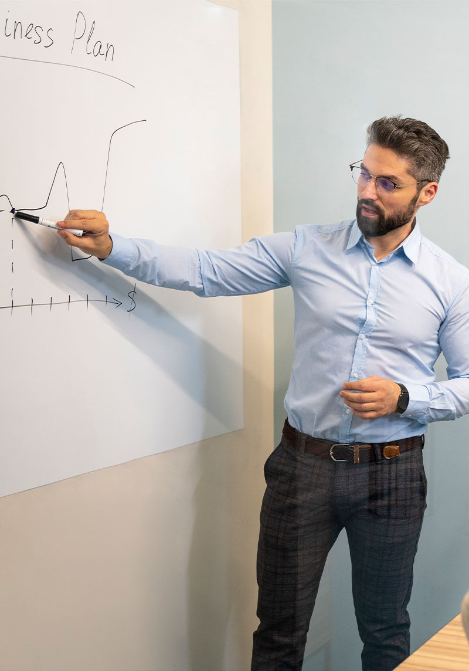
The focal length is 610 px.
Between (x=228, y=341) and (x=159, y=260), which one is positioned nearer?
(x=159, y=260)

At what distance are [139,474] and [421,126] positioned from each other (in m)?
0.97

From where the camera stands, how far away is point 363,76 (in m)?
1.29

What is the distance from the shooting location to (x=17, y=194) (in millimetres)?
1125

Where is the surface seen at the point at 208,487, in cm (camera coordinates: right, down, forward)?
(-7, 40, 160)

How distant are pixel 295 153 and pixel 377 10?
35 cm

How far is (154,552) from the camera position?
1.47 m

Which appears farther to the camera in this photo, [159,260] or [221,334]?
[221,334]

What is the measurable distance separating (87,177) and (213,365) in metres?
0.58

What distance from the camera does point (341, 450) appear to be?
1309 mm

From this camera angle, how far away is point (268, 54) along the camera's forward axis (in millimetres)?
1516

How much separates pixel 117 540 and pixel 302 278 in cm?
73

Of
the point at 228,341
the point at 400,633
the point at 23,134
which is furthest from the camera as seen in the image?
the point at 228,341

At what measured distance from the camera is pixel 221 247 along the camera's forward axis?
1540 mm

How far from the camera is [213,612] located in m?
1.65

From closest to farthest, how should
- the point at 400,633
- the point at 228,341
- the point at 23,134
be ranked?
the point at 23,134, the point at 400,633, the point at 228,341

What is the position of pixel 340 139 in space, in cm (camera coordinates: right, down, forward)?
(23, -43, 134)

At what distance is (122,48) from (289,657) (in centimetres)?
143

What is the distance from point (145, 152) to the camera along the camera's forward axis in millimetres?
1325

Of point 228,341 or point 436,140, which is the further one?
point 228,341

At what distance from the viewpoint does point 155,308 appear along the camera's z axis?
1.40 meters

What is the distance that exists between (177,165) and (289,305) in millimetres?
449

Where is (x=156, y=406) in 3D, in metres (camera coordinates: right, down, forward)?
(-0.18, 0.17, 1.42)
